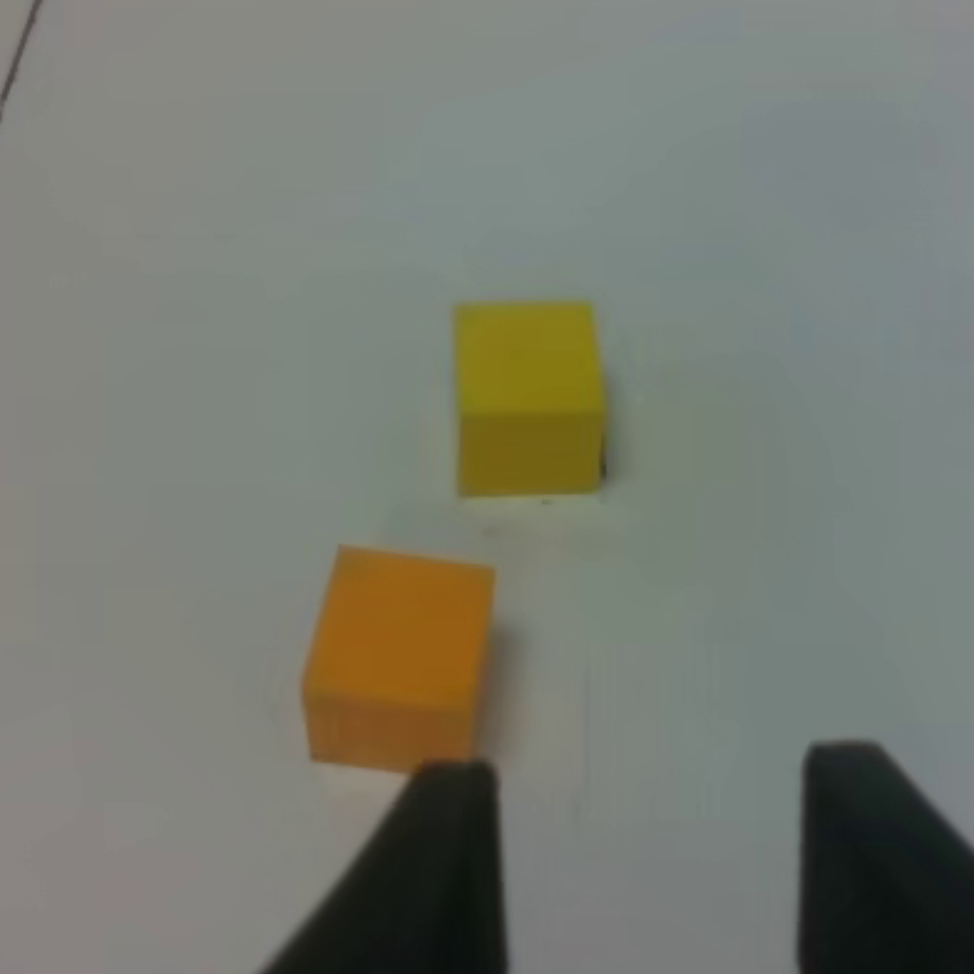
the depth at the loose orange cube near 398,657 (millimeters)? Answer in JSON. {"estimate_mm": 353}
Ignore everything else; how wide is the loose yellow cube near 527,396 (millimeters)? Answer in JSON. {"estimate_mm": 40}
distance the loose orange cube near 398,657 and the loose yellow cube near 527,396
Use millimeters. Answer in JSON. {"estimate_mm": 85}
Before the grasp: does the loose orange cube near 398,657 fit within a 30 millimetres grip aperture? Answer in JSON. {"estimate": false}
